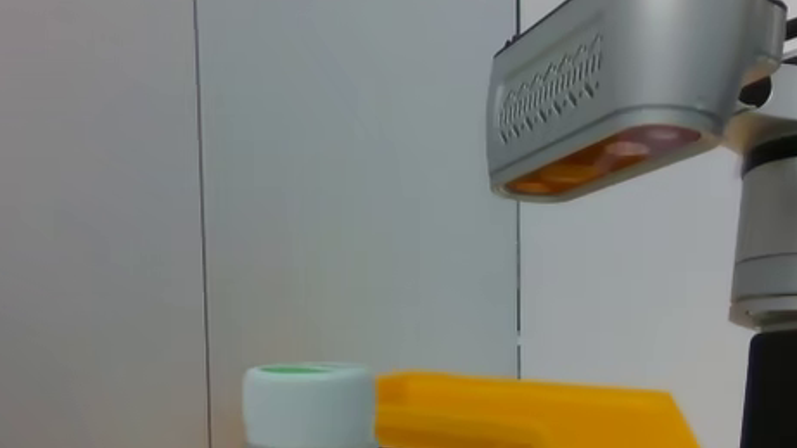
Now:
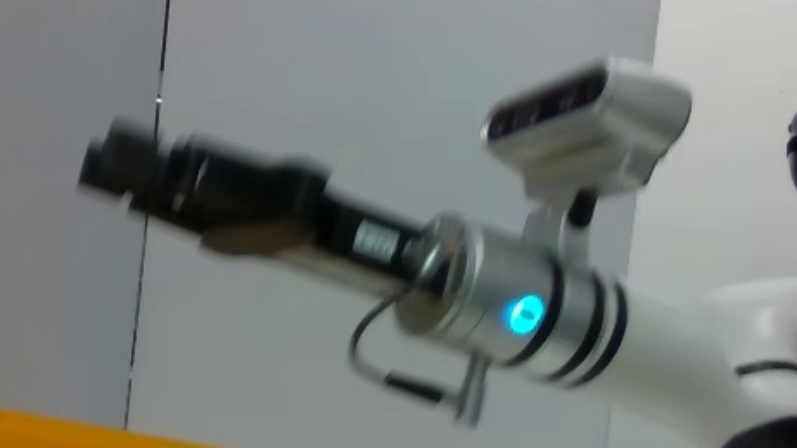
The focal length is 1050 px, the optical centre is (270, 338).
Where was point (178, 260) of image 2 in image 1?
[556, 214]
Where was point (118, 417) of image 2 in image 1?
[512, 373]
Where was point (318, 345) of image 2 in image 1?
[716, 279]
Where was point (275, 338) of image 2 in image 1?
[667, 278]
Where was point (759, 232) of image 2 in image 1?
out of view
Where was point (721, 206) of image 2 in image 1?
out of view
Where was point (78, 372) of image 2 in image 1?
[470, 333]
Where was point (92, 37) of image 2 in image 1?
[452, 14]
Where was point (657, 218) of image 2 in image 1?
out of view
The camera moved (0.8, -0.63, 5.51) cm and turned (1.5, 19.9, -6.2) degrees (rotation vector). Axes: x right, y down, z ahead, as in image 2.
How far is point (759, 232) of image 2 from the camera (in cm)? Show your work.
Same point in image 1: out of view, so can't triangulate
Estimated depth ≈ 213.0 cm
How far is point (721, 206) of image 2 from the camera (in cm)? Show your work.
Same point in image 1: out of view, so can't triangulate
Estimated depth ≈ 215.3 cm
